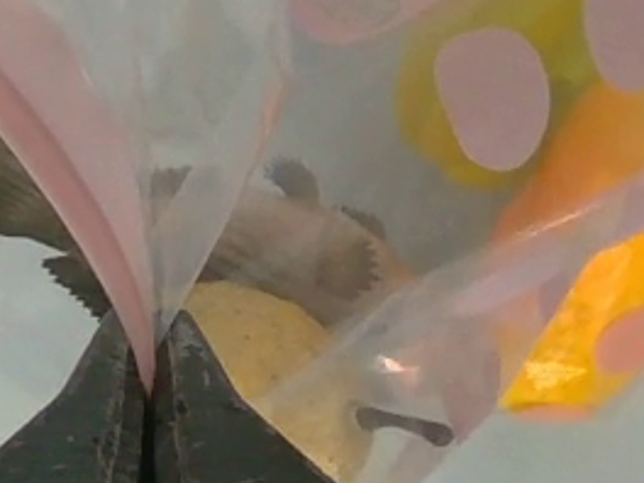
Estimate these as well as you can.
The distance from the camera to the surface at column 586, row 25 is 0.336 m.
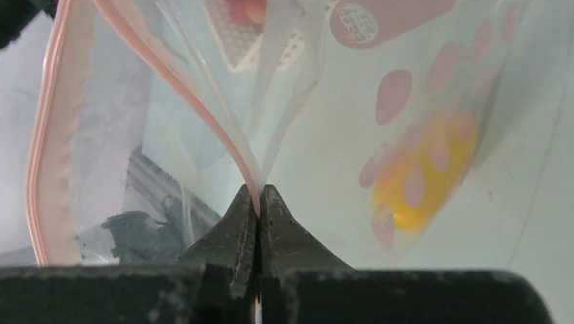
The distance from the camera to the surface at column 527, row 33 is 0.326 m.
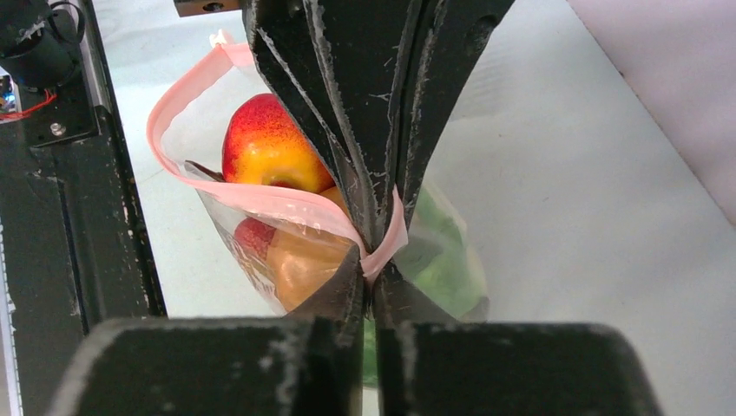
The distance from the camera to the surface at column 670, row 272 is 0.471 m.
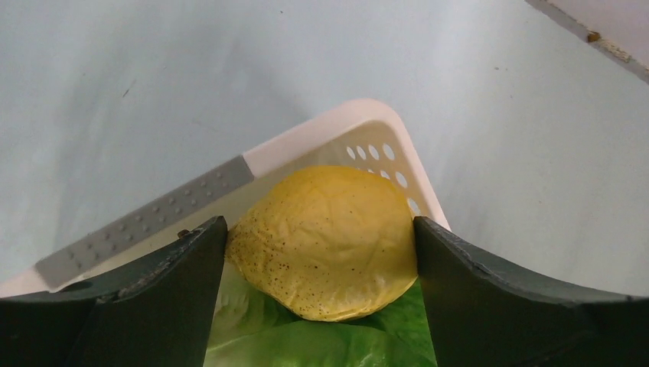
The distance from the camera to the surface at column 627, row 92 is 0.278 m.
